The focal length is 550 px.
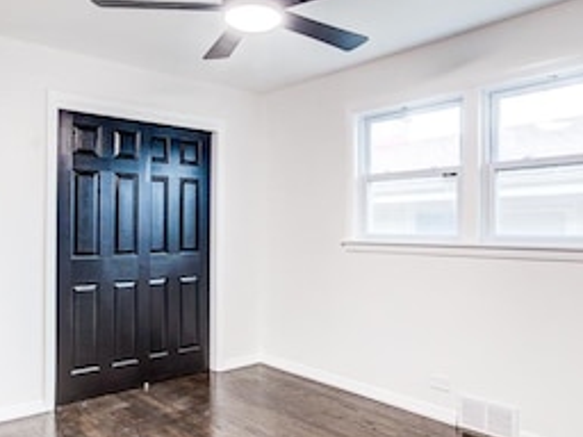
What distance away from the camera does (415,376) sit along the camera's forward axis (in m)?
3.71

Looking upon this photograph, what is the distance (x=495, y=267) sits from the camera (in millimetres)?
3322

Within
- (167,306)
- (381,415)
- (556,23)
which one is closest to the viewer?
(556,23)

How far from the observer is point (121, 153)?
402 cm

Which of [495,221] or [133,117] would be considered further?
[133,117]

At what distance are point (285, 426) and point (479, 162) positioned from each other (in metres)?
2.03

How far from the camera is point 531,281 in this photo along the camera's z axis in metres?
3.16

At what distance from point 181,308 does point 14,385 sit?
1367 mm

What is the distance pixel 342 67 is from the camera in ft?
13.7

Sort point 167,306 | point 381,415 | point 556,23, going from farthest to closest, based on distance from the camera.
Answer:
point 167,306 → point 381,415 → point 556,23

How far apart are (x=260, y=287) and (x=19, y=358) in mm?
2107

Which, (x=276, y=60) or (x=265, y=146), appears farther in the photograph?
(x=265, y=146)

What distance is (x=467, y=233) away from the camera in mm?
3476

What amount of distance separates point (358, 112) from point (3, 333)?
2900 mm

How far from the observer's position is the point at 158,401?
3.80 m

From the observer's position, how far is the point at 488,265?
335 cm

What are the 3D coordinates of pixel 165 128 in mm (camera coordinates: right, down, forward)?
(-1017, -707, 4278)

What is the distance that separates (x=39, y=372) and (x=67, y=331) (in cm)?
31

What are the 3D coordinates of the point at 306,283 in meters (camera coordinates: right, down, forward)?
(0.10, 0.54, 4.54)

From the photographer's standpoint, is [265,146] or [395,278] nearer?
[395,278]

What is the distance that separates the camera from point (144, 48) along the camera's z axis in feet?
12.0

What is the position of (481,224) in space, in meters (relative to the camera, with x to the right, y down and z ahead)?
(1.15, 0.04, 3.42)

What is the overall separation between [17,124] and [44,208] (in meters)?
0.57
